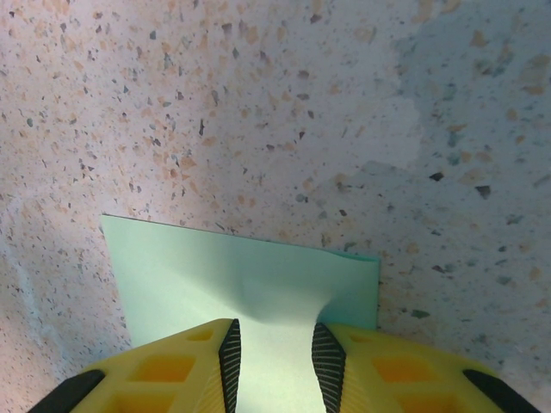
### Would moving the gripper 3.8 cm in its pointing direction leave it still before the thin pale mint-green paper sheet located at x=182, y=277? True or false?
false

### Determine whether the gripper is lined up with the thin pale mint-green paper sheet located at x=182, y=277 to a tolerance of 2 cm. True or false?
false

